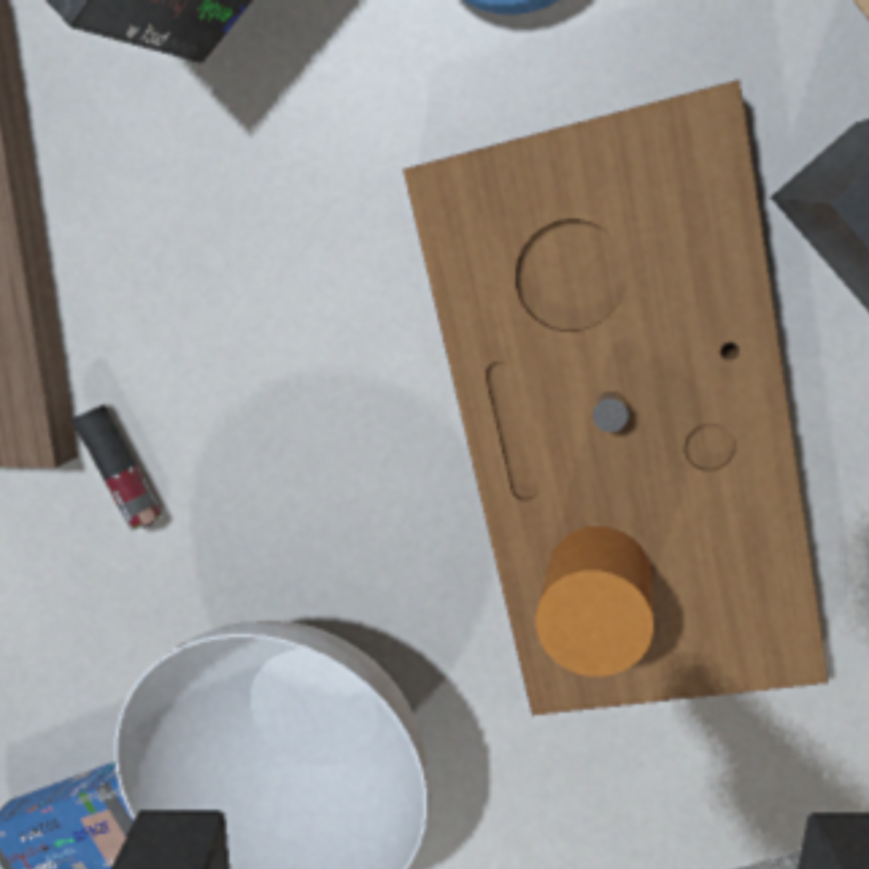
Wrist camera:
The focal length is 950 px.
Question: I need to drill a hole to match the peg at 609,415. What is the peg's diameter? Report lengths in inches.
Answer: 0.4 inches.

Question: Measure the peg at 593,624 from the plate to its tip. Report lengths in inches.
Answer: 1.6 inches.

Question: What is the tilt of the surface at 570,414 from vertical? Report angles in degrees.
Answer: 90°.

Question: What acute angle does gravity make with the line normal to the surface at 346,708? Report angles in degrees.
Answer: 0°.

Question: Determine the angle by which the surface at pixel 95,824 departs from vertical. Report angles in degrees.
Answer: 90°.

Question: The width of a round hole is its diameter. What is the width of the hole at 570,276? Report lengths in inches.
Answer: 1.4 inches.

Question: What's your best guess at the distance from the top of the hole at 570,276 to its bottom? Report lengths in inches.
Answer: 0.2 inches.

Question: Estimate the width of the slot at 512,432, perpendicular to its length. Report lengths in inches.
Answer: 0.4 inches.

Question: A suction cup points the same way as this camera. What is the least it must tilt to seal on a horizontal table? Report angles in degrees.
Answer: 19°.

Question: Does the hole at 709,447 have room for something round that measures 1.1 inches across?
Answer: No.

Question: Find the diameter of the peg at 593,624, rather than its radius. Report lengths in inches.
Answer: 1.4 inches.

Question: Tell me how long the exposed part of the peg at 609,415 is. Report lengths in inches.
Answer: 0.5 inches.

